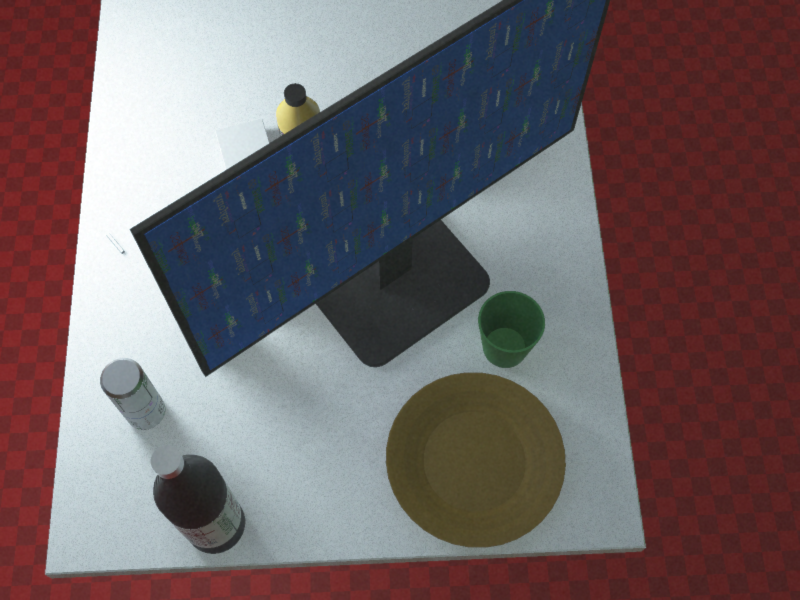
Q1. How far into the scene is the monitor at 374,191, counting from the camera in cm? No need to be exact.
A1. approx. 113 centimetres

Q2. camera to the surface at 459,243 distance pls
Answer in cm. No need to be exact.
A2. approx. 144 centimetres

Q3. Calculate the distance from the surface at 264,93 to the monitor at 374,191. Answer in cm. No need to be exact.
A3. approx. 50 centimetres

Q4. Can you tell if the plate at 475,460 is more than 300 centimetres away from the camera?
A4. no

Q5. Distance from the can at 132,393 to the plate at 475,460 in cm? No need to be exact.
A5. approx. 44 centimetres

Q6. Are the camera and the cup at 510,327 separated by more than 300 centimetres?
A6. no

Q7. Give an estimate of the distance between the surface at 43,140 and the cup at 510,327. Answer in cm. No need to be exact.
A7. approx. 167 centimetres

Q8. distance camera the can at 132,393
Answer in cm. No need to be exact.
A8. approx. 121 centimetres

